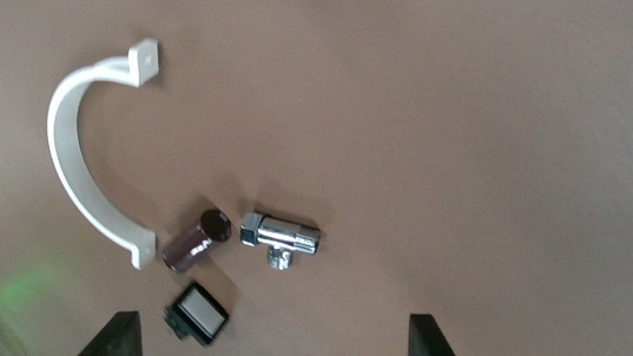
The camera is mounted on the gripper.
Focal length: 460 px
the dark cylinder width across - 0.9in
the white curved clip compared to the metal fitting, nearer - the metal fitting
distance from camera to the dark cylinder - 14.2in
